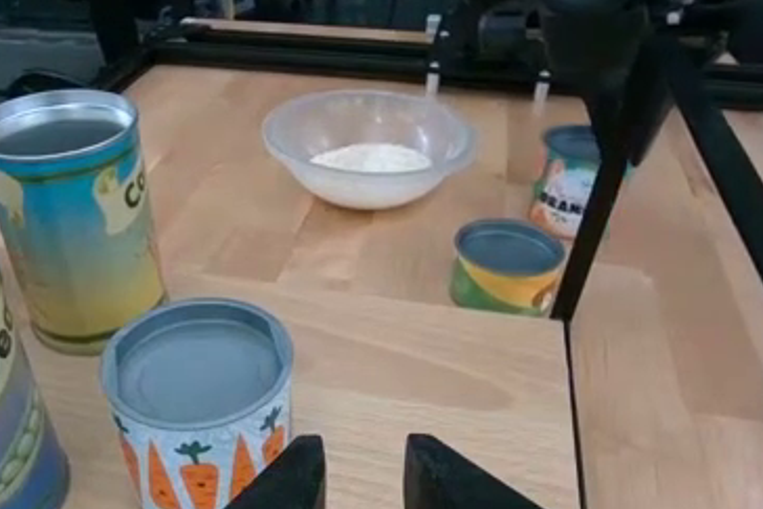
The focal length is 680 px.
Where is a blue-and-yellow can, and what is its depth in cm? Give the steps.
Pixel: (55, 143)
Edge pixels: (8, 242), (146, 194)
Span in the image = sqrt((146 - 8)**2 + (242 - 194)**2) = 146 px
Actual span ~ 6.0 cm
Distance = focal length * actual span / span in the image = 680 * 6.0 / 146 = 27.9 cm
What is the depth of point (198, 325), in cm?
24.4
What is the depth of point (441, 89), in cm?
68.7
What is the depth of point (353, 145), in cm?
54.6
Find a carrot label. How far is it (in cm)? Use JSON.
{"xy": [204, 461], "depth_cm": 20.9}
